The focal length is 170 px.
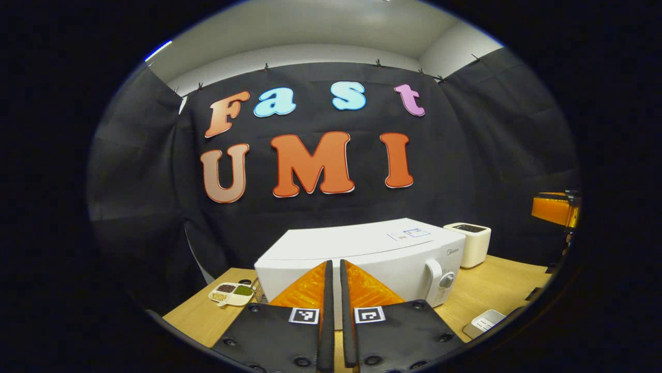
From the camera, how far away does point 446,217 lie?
72.5cm

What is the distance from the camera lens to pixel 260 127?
72.2 centimetres

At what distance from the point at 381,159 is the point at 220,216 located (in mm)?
865

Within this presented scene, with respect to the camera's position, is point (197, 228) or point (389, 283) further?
point (197, 228)

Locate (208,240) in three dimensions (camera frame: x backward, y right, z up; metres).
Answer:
(-0.770, -0.747, -0.360)

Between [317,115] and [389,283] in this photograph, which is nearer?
[389,283]

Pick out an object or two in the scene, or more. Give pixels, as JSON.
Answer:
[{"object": "white microwave", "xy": [362, 254]}, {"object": "white tray", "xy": [483, 321]}, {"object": "wooden table", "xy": [512, 280]}, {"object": "white toaster", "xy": [468, 243]}]

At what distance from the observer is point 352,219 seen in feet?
2.379

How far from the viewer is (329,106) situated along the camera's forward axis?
750mm

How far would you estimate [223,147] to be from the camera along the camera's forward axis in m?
0.702

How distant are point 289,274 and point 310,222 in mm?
524

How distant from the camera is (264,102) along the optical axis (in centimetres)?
74.2

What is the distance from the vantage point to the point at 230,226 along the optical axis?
0.714m

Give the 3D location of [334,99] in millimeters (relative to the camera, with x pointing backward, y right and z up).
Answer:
(-749, 25, 532)

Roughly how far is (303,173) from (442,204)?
29.13 inches

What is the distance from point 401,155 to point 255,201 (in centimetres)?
74.0

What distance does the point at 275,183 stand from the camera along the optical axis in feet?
2.359
